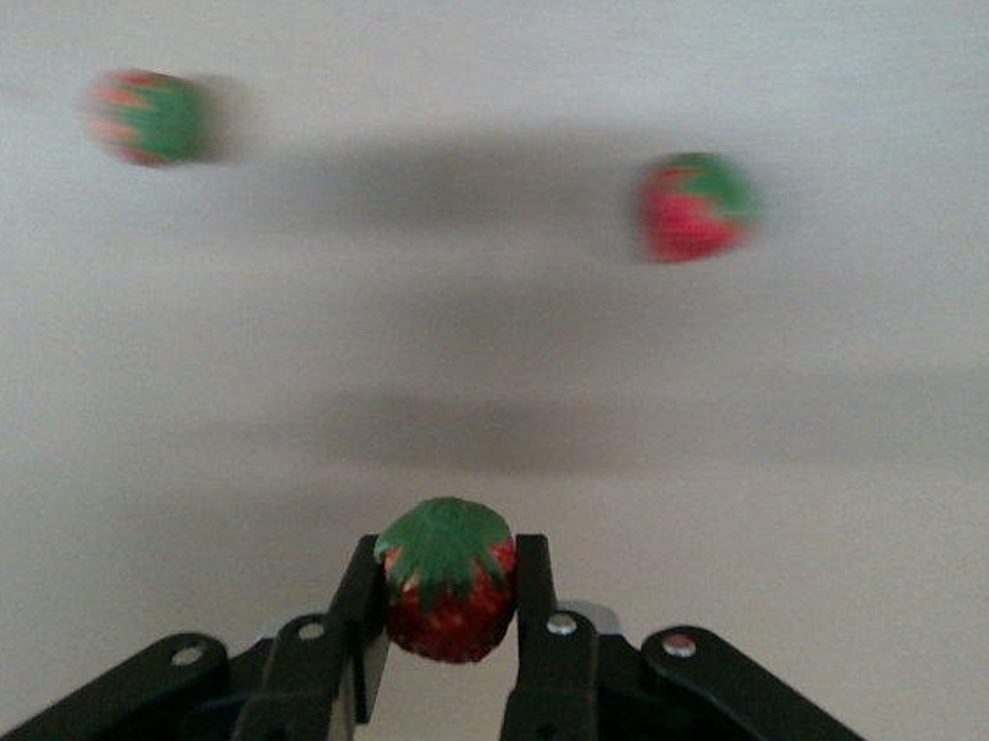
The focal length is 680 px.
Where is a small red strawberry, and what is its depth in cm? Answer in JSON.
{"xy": [448, 555], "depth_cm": 13.9}
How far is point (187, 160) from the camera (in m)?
0.242
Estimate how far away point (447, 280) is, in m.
0.245
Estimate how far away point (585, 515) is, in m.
0.264
